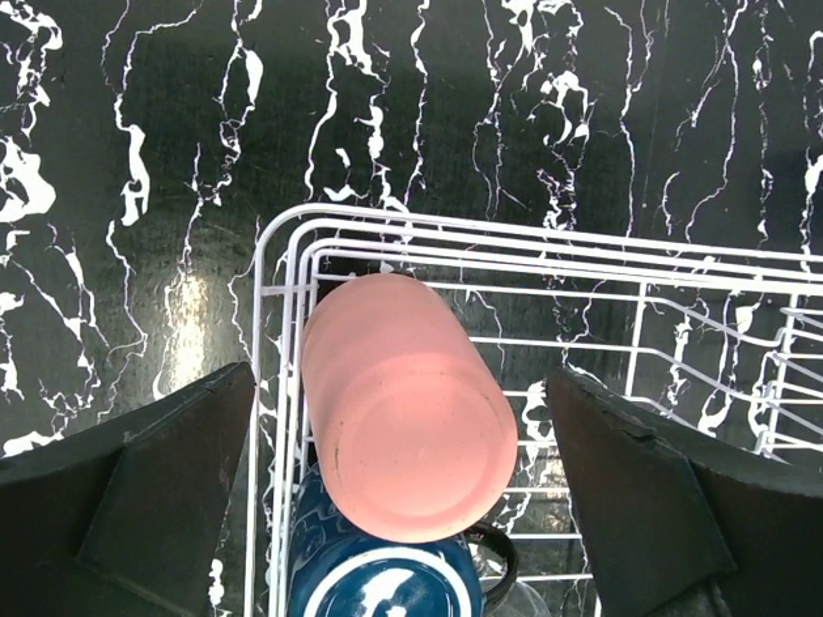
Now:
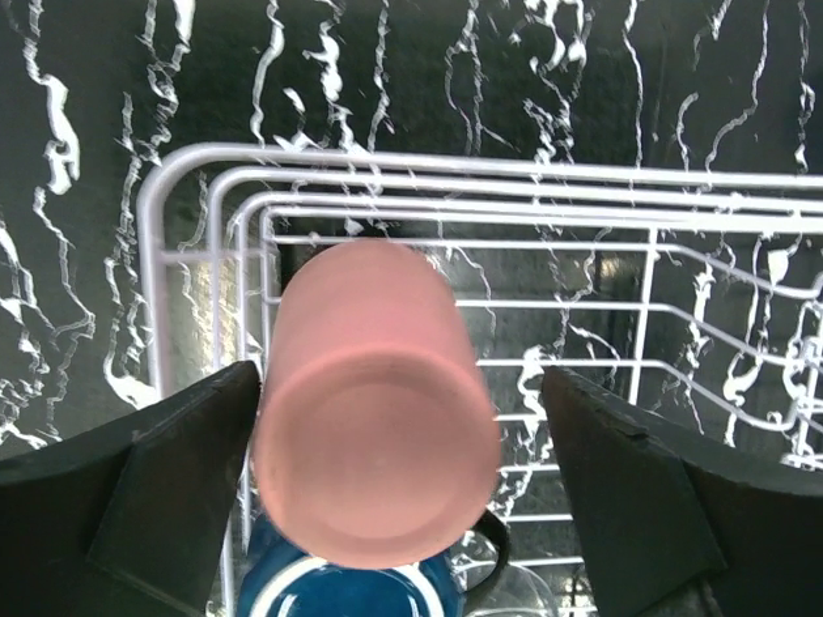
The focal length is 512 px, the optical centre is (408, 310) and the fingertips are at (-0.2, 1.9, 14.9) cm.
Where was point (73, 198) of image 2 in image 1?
[140, 229]
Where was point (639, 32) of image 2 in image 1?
[632, 117]
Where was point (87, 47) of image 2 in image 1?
[167, 102]
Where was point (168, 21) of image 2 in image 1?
[240, 85]
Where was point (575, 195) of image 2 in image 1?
[576, 252]
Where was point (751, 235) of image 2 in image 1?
[722, 292]
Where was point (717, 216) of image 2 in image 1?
[694, 275]
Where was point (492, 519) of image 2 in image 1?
[500, 535]
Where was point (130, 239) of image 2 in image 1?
[186, 269]
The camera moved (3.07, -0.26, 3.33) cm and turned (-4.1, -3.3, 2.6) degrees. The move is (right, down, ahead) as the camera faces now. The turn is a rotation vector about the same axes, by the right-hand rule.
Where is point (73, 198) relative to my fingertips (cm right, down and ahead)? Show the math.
In image 1: (140, 229)
Lens distortion: small
Corrected for the turn = (140, 229) rotated by (4.1, 3.3, -2.6) degrees = (169, 205)
Shift in x = 169 - 73 = 96 px
Pixels from centre = 169 - 408 = -239 px
Depth = (focal length * move right - pixels from centre * move ahead) / shift = (512 * 3.07 - (-239) * 3.33) / 96 = (1571.84 - (-795.87)) / 96 = 2367.71 / 96 = 24.7 cm
Right of the camera: about -16.4 cm
Down from the camera: about -5.5 cm
From the fingertips = (right, down, depth) - fingertips = (-16.4, -5.5, 24.7) - (-0.2, 1.9, 14.9) = (-16.2, -7.4, 9.8) cm
Between the fingers? no
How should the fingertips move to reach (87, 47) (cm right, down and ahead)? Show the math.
In image 1: (167, 102)
Lens distortion: small
Corrected for the turn = (167, 102) rotated by (4.1, 3.3, -2.6) degrees = (185, 75)
Shift in x = 185 - 87 = 98 px
Pixels from centre = 185 - 408 = -223 px
Depth = (focal length * move right - pixels from centre * move ahead) / shift = (512 * 3.07 - (-223) * 3.33) / 98 = (1571.84 - (-742.59)) / 98 = 2314.43 / 98 = 23.6 cm
Right of the camera: about -15.1 cm
Down from the camera: about -12.3 cm
From the fingertips = (right, down, depth) - fingertips = (-15.1, -12.3, 23.6) - (-0.2, 1.9, 14.9) = (-14.9, -14.2, 8.7) cm
Between the fingers? no
